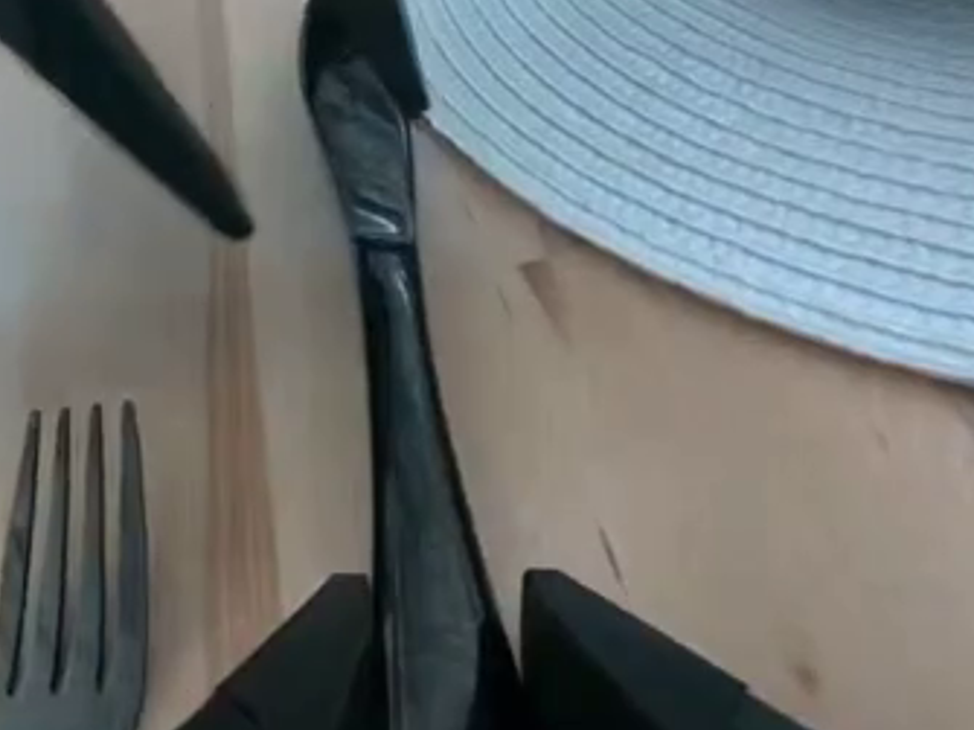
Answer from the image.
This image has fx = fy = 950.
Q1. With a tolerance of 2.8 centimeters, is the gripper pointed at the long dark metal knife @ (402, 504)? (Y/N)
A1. Y

